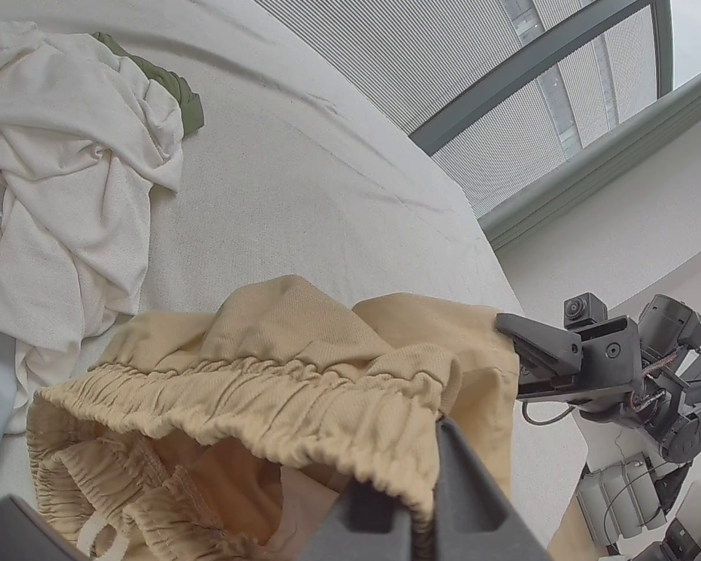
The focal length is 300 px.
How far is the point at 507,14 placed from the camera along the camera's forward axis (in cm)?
87.9

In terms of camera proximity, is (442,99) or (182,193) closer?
(182,193)

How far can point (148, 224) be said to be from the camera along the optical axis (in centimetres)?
20.8

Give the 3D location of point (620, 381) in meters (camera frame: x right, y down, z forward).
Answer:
(0.166, 0.068, 0.134)

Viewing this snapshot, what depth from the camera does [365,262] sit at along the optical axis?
0.43 m

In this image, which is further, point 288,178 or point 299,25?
point 299,25

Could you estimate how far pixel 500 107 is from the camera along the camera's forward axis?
3.906 ft

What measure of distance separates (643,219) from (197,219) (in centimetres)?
227.9

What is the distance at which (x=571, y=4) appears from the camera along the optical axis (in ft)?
2.59

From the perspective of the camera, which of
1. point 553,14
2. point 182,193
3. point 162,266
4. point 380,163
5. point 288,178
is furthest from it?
point 553,14

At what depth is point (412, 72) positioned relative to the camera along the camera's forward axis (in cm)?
111.8

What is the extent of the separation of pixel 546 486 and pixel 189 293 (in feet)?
2.27

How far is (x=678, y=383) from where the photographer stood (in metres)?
0.16

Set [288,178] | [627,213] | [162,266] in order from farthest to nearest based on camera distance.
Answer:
[627,213], [288,178], [162,266]

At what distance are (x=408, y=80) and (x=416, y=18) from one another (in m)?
0.28

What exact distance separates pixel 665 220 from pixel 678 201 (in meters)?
0.18

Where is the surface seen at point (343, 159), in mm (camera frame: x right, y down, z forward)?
(-19, -232, 555)

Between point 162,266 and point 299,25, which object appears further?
point 299,25

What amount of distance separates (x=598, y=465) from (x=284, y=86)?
302.0 cm

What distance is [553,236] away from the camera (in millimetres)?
1738

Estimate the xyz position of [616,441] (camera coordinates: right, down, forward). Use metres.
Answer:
(2.005, 1.344, 1.594)

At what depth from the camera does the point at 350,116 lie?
2.443 feet

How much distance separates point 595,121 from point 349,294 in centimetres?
192.9
